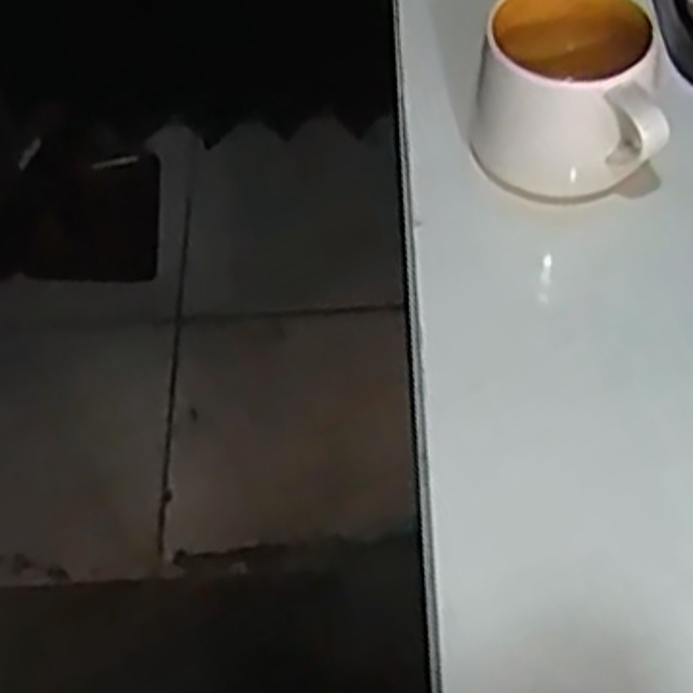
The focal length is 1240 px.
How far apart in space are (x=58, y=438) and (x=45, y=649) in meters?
0.281

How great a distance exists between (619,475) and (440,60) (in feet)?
0.798

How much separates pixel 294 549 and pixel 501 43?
1060mm

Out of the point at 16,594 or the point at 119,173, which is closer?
the point at 16,594

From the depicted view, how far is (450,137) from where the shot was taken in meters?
0.612

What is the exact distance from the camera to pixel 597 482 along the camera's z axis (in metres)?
0.520

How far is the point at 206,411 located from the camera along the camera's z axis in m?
1.634

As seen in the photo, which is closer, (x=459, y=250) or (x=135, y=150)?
(x=459, y=250)

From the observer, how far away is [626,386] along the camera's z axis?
542 mm

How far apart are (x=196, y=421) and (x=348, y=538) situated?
255mm

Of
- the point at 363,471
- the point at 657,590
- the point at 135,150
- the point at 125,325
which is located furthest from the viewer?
the point at 135,150

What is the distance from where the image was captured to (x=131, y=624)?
1.547m

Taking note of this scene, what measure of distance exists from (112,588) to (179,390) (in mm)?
276

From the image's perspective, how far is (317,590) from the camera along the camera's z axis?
142.3 centimetres

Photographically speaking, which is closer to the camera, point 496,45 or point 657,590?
point 657,590

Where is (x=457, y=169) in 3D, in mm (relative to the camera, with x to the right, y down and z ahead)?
(54, -86, 606)

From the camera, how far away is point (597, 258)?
0.580m

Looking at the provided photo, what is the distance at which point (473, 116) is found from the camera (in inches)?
23.68

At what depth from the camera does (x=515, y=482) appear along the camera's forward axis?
523 mm

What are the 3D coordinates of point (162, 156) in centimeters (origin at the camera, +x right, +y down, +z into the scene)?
(-29.0, -30.1, 200.3)

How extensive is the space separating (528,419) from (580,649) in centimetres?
11.4

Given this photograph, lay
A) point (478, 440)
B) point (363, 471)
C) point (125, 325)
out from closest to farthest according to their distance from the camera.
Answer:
point (478, 440), point (363, 471), point (125, 325)

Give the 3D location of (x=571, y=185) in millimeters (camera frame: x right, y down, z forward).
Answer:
(108, -78, 594)
